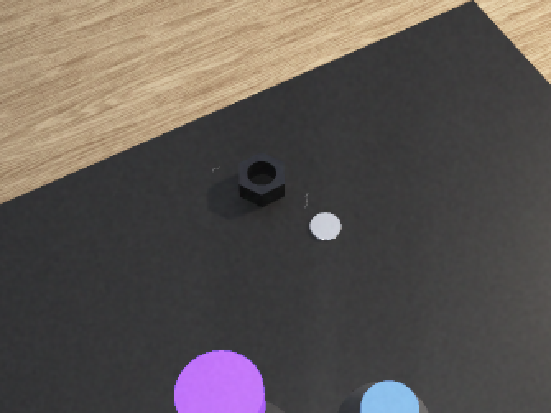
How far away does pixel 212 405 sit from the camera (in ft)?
0.867

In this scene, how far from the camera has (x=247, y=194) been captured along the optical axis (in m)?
0.575

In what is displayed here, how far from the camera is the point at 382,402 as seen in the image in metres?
0.390

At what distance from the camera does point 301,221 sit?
0.572 m

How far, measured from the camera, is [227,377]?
0.269 metres

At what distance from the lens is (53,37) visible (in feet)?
5.514

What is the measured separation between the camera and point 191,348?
1.711 feet

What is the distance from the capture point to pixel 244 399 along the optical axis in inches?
10.43

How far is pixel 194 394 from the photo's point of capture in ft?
0.874
